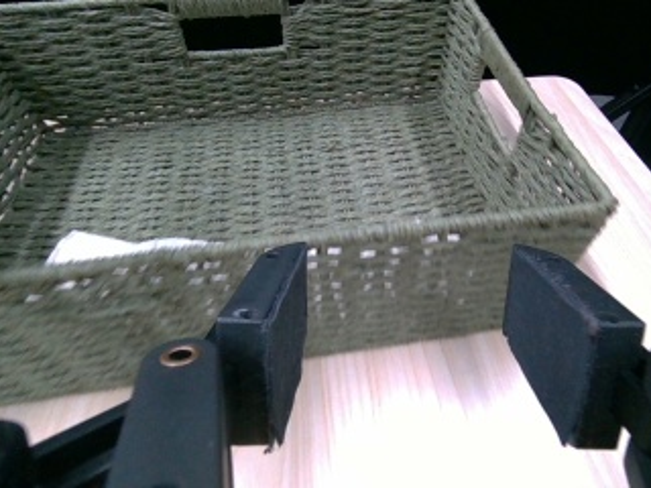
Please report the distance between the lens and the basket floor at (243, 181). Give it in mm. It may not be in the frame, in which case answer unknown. 383 millimetres
